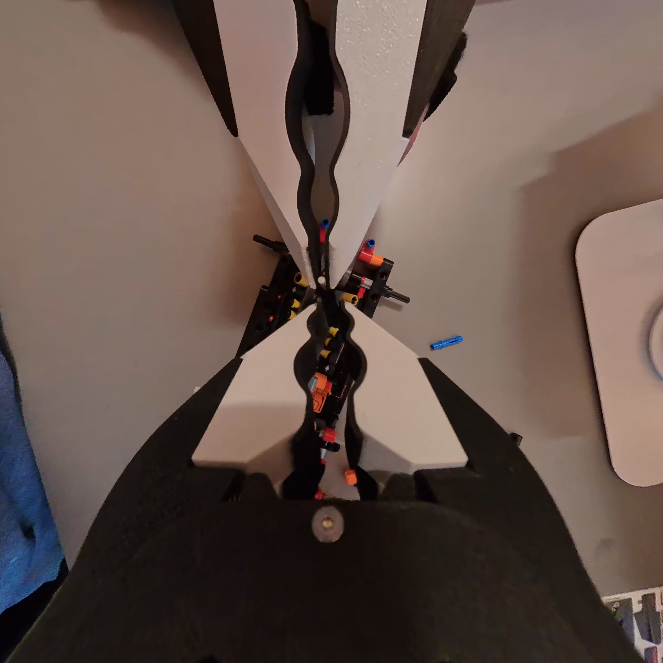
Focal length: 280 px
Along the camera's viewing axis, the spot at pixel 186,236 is 20.6 cm out.
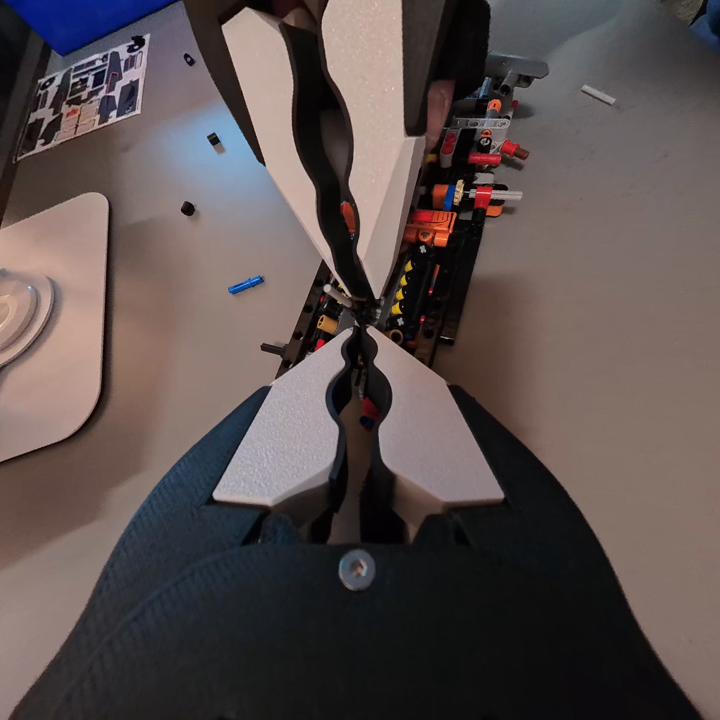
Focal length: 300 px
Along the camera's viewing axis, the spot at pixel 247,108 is 11.2 cm out.
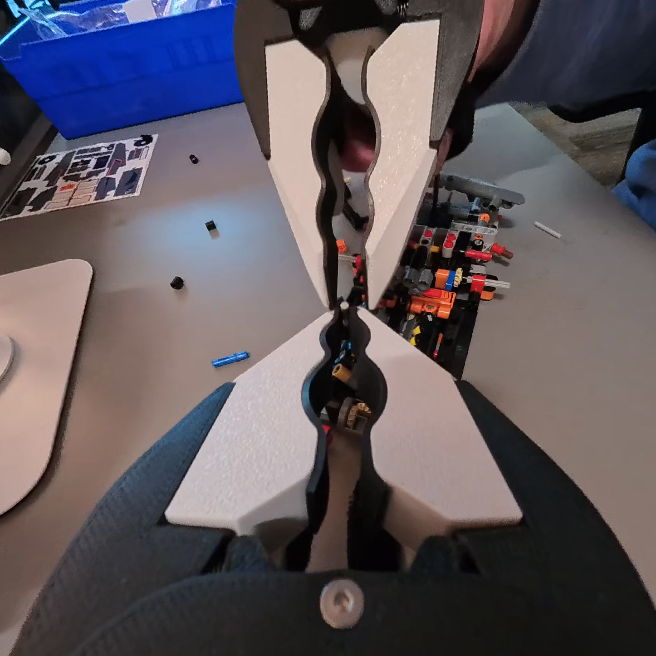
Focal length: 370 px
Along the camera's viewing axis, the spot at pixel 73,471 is 21.6 cm out.
